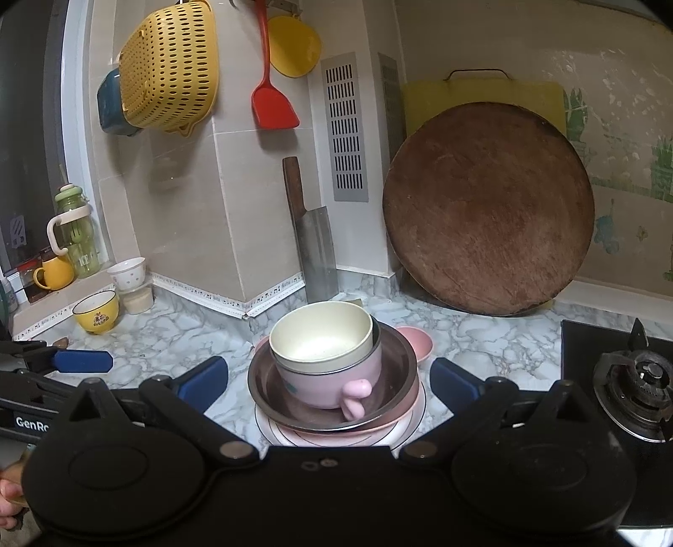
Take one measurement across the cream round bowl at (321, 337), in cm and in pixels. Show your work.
Actual size ≈ 11.3 cm
Opposite edges: (270, 345), (372, 329)
Apparent size = √((372 - 270)² + (345 - 329)²) = 103 px
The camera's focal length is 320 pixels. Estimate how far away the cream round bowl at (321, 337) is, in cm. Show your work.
Depth = focal length × actual size / apparent size = 320 × 11.3 / 103 = 35.1 cm
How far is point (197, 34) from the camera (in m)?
0.303
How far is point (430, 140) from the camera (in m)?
0.449
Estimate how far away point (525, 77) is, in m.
0.407
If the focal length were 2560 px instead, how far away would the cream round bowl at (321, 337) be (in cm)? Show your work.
Depth = focal length × actual size / apparent size = 2560 × 11.3 / 103 = 280.9 cm
